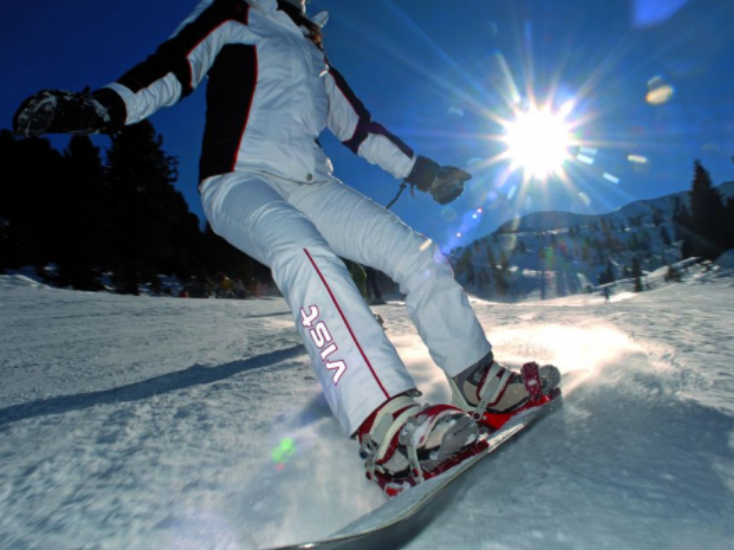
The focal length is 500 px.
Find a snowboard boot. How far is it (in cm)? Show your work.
Pixel: (415, 442)
Endpoints: (360, 454), (478, 428)
Span in the image = sqrt((478 - 360)^2 + (454 - 428)^2) = 121 px
Physical span ≈ 23.6 cm
Depth = focal length * physical span / span in the image = 500 * 23.6 / 121 = 97.5 cm
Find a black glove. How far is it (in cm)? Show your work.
Pixel: (70, 113)
Endpoints: (14, 117), (124, 109)
Span in the image = sqrt((124 - 14)^2 + (117 - 109)^2) = 110 px
Physical span ≈ 26.5 cm
Depth = focal length * physical span / span in the image = 500 * 26.5 / 110 = 120.5 cm
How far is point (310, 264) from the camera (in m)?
1.121
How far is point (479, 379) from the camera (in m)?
1.267
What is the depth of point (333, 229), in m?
1.402
